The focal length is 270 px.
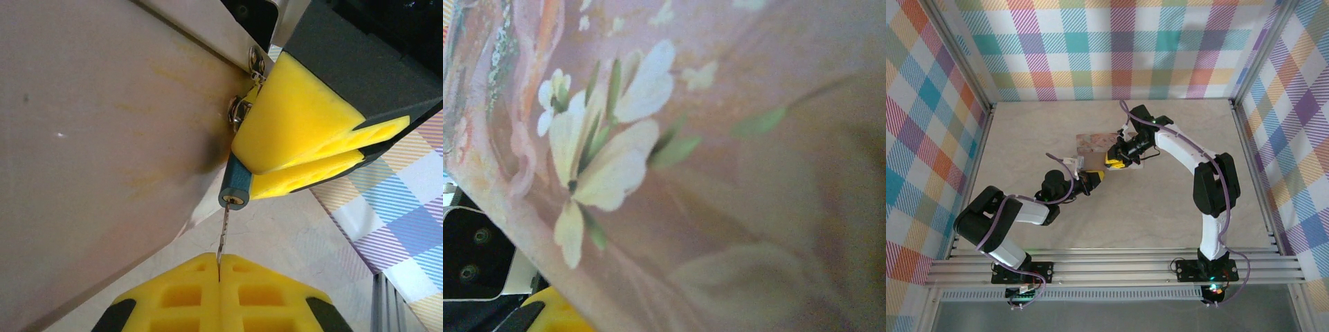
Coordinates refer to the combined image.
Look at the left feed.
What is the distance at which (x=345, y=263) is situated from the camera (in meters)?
0.519

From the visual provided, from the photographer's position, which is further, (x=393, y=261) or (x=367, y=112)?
(x=393, y=261)

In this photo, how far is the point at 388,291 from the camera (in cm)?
58.9

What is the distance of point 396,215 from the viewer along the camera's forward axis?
62.8 cm

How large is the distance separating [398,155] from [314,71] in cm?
65.6

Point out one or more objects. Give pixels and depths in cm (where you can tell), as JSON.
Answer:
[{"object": "padlock", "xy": [234, 185], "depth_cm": 8.9}, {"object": "pink tin", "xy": [103, 138]}, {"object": "key", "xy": [222, 235]}]

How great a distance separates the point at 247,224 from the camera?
1.184 ft

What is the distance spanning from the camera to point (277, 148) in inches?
3.35

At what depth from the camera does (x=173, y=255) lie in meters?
0.245

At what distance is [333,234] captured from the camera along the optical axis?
0.572 meters

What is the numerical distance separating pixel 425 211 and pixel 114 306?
73.0cm

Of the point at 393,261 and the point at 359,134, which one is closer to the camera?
the point at 359,134

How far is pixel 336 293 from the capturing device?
16.48 inches

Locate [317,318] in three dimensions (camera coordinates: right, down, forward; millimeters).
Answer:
(21, 32, 56)

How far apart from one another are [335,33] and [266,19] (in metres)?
0.068

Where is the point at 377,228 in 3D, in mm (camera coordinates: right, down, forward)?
(386, 149, 649)

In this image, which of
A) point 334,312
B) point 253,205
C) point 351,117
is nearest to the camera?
point 334,312

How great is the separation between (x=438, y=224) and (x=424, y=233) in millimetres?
32
